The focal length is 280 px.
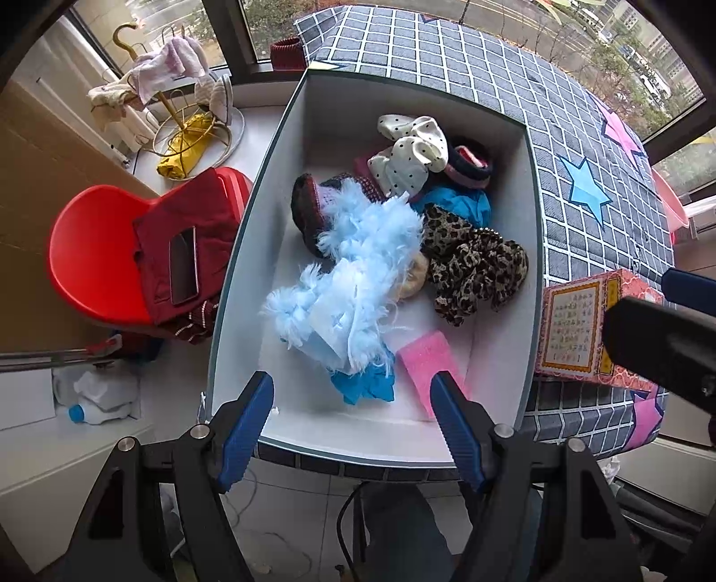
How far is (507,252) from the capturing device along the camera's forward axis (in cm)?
18.8

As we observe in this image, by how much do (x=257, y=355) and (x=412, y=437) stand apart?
0.504ft

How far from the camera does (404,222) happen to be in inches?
7.45

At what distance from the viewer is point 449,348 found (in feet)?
0.794

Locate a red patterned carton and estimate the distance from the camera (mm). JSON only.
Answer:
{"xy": [577, 327], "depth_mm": 154}

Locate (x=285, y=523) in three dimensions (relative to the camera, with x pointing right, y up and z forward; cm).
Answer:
(-23.9, -77.6, 73.7)

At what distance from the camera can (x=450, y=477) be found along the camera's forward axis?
223 millimetres

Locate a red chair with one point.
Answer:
(90, 260)

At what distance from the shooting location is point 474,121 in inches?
7.75

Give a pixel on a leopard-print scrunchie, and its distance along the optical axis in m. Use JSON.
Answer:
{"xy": [475, 269], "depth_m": 0.208}

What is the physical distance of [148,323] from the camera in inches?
18.37

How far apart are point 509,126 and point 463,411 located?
0.836 ft

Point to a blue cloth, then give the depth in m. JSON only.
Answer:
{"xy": [461, 202], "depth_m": 0.220}

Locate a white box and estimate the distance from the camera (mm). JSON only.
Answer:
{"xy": [287, 148], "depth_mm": 195}

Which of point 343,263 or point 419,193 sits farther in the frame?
point 419,193

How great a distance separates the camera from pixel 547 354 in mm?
184

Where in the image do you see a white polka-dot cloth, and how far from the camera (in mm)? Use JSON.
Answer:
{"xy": [412, 152], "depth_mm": 189}

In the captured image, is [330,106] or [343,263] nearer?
[343,263]

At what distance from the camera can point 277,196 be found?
20.8 centimetres

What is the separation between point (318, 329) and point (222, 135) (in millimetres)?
1098

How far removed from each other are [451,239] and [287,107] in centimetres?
16.9

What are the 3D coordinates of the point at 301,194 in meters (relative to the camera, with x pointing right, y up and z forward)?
(-0.040, 0.087, 0.200)

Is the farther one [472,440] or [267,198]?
[267,198]
